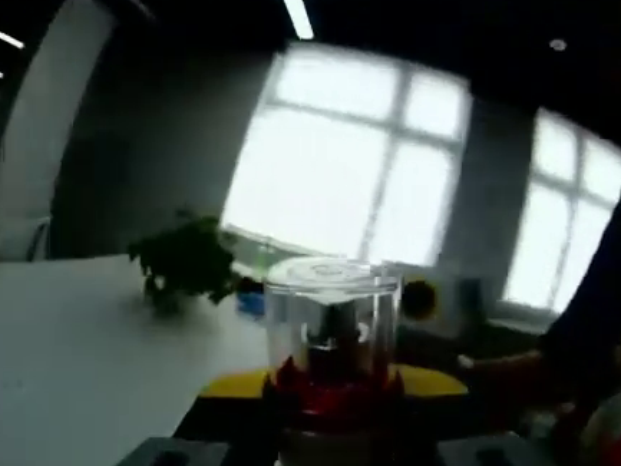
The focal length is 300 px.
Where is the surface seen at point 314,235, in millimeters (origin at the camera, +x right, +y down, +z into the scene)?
(34, 23, 2438)

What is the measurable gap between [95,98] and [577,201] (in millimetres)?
5264

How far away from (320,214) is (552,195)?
207.2 cm

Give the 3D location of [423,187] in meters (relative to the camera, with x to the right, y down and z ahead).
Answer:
(0.893, -0.364, 2.279)

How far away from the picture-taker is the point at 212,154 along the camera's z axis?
2.54m

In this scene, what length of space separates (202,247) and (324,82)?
2050mm

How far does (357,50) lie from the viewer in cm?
234.5

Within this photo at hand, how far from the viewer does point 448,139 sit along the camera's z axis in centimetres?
222.7

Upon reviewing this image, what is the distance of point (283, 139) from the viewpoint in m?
2.49

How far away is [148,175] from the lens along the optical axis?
2.62 meters

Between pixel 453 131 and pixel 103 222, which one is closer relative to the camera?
pixel 453 131

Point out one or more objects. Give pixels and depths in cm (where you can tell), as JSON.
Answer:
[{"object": "potted plant", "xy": [188, 263], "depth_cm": 88.4}, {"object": "white table", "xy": [23, 346]}]

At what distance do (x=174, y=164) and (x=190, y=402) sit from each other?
2.50 meters

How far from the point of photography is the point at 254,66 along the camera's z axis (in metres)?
2.49

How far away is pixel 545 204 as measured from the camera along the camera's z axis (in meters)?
2.05

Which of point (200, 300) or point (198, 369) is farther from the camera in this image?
point (200, 300)

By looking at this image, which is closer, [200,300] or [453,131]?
[200,300]

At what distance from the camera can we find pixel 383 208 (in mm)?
2341
